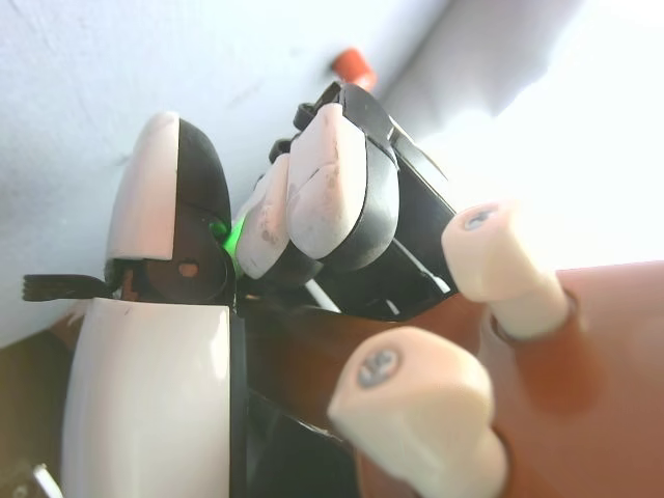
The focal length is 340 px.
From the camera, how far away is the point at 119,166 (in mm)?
306
